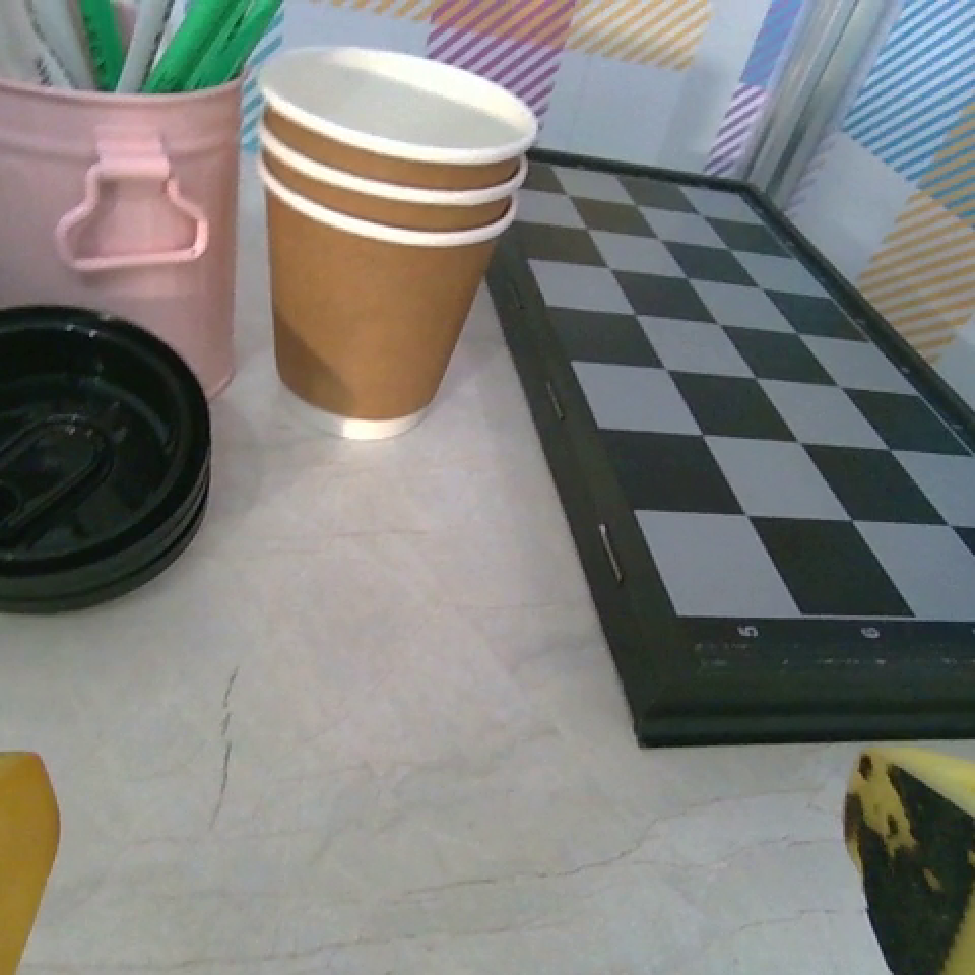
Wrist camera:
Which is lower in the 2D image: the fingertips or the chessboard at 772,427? The fingertips.
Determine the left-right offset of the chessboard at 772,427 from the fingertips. Right 123 mm.
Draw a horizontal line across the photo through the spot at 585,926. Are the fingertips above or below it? Above.
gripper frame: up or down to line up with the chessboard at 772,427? Down.
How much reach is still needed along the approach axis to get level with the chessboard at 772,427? 210 mm.
